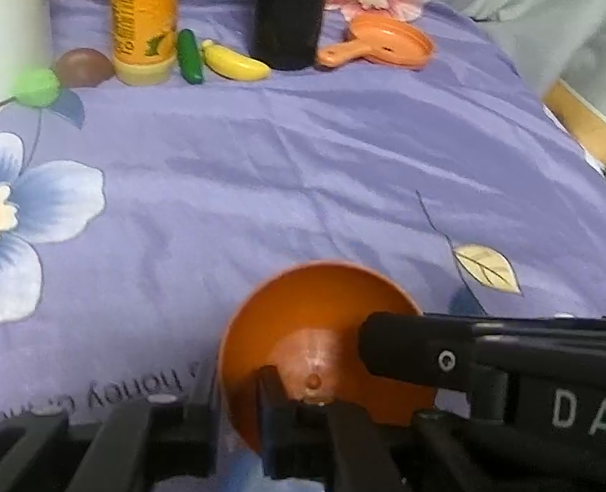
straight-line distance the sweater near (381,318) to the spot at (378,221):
not in view
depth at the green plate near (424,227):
green plate not visible
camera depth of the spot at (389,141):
0.428 meters
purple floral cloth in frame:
true
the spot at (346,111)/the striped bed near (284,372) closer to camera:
not in the image
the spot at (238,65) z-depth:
0.436 meters
